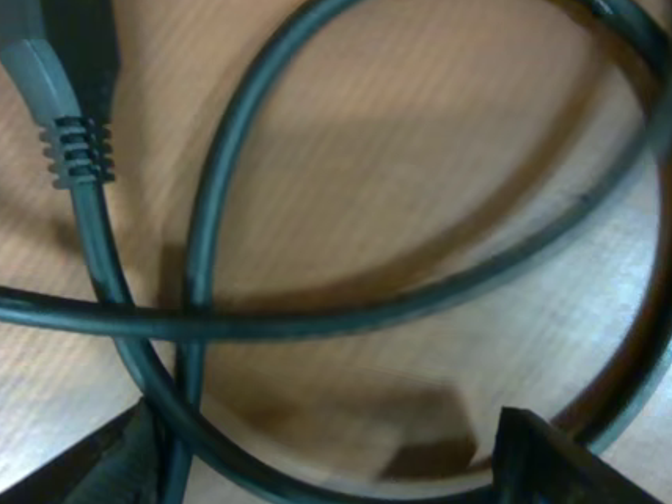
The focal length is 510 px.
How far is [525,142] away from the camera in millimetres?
105

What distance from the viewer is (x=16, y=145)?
9.7cm

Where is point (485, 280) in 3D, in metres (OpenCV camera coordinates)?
(0.030, 0.006, 0.102)

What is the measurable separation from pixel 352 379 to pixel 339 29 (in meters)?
0.070

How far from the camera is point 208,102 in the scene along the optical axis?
0.100 m

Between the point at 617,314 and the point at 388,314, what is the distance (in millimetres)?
49

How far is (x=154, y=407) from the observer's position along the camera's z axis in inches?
3.64

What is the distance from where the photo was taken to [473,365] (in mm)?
104

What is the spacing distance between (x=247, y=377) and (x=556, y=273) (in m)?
0.066

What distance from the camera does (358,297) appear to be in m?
0.102

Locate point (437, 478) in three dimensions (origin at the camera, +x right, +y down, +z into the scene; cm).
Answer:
(2.1, 4.6, 10.4)

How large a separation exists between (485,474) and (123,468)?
0.229 ft

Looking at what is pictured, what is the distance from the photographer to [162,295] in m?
0.099

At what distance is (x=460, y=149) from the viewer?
4.08 inches

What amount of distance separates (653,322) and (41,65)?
0.409 feet

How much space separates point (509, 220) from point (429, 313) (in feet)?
0.083

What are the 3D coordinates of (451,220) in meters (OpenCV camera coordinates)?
(0.023, -0.006, 0.104)

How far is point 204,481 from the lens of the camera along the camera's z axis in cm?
10.0
